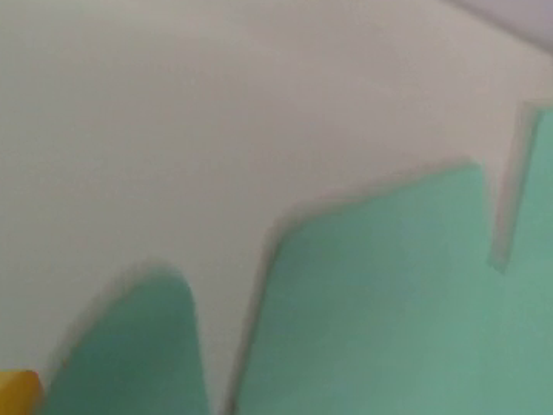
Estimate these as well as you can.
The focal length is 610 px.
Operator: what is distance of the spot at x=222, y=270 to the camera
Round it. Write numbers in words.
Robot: twelve inches
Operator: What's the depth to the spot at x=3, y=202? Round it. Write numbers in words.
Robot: ten inches
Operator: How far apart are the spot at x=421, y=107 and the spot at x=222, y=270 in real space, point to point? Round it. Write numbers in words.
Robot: ten inches
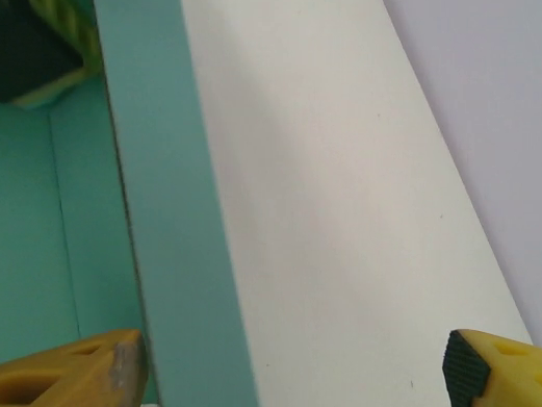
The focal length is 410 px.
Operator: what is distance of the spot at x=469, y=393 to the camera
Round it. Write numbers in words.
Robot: three inches
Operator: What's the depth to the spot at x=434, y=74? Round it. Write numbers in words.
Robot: eighteen inches
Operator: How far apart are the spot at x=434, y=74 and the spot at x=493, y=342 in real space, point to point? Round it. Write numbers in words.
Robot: seventeen inches
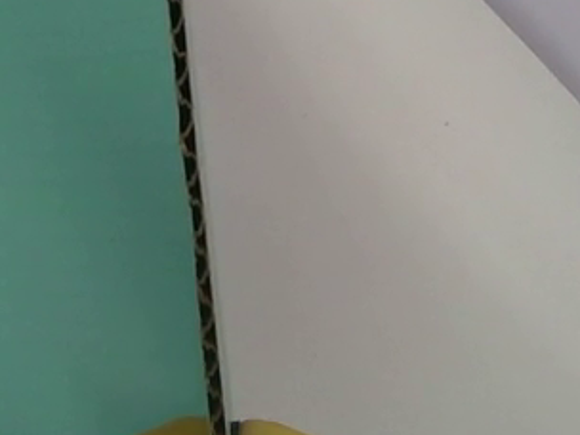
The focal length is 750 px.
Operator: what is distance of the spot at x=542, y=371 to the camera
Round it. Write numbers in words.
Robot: thirteen inches
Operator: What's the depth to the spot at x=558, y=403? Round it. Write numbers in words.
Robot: thirteen inches
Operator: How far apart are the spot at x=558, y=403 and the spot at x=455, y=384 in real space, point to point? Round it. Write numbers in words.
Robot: two inches
